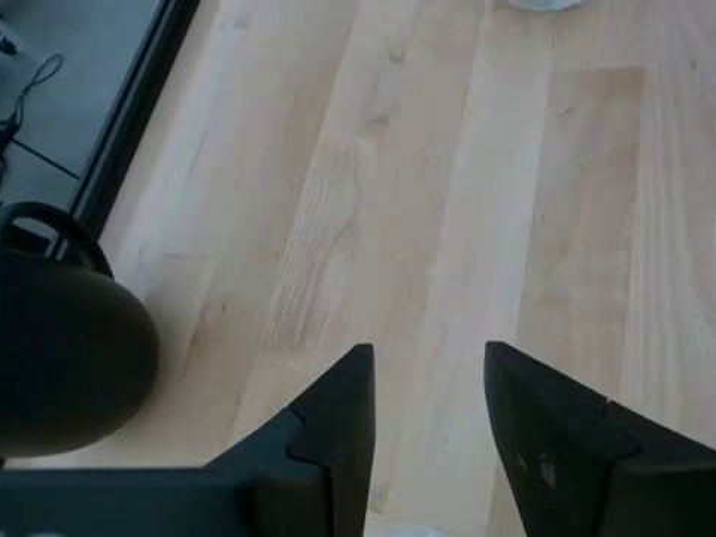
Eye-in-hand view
- the dark green mug at column 30, row 340 L/R of the jaws: Left
- the dark green mug at column 30, row 340 offset from the fingertips along pointing direction: 8.9 centimeters
